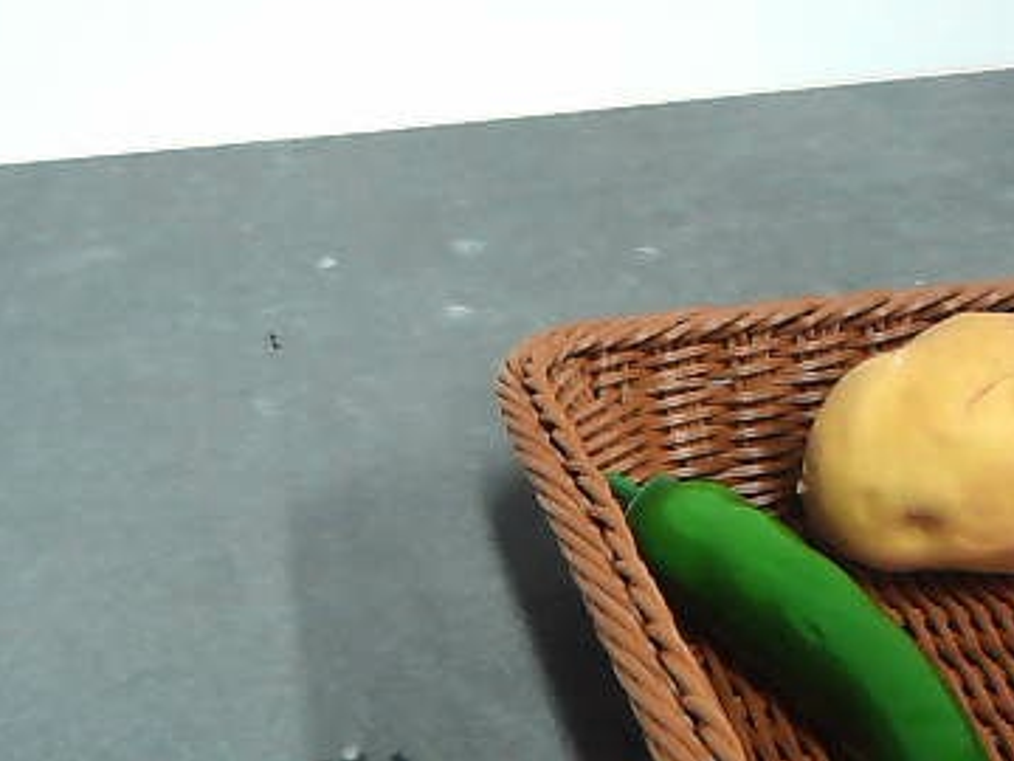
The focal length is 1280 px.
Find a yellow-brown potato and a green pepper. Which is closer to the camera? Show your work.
Yellow-brown potato: pixel (998, 441), depth ~ 29.2 cm
Green pepper: pixel (846, 691), depth ~ 26.3 cm
Compare the depths: 26.3 < 29.2
Closer to the camera: green pepper
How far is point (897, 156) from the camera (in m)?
0.621
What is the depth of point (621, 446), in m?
0.352
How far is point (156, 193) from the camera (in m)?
0.645
